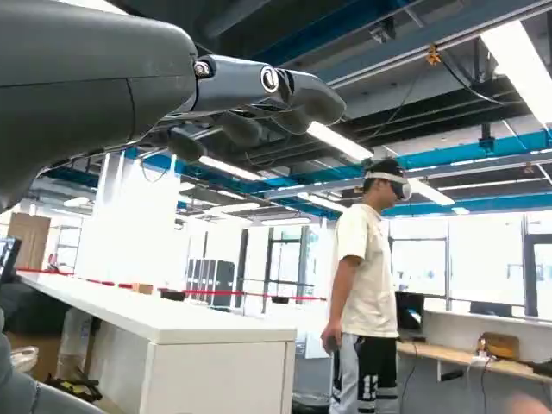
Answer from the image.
(1) How far does pixel column 495, row 32 lie from the point of view of this shot? Answer in a sentence.
Solution: The depth is 2.11 meters.
(2) quick q: pixel column 441, row 166 under 2 meters from the cam?
Solution: no
(3) Is distance camera to pixel column 312, row 34 smaller than 1.5 meters?
Solution: no
